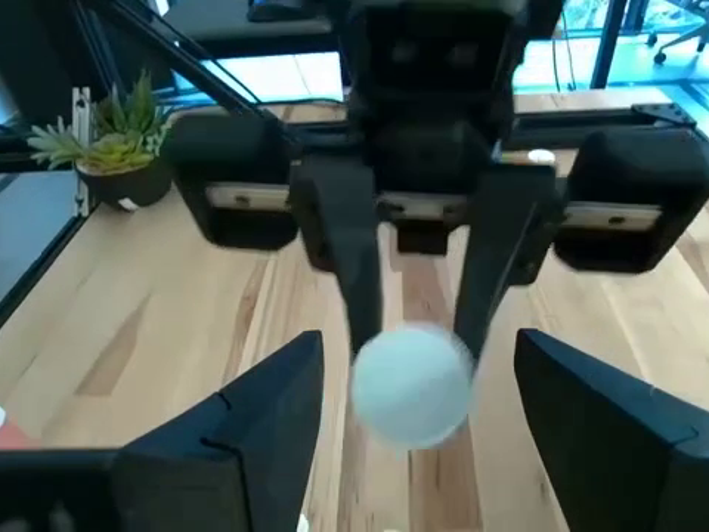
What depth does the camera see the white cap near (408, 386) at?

~97 mm

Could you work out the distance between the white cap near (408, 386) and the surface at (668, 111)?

~694 mm

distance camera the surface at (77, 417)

~362 mm

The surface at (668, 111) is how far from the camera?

~610 mm

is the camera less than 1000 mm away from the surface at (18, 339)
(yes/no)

yes

